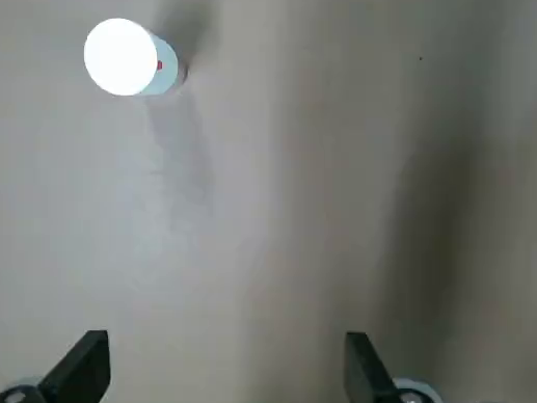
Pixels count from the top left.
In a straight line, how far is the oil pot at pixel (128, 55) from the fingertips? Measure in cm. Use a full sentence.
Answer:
The distance separating the oil pot at pixel (128, 55) from the fingertips is 25.7 centimeters.
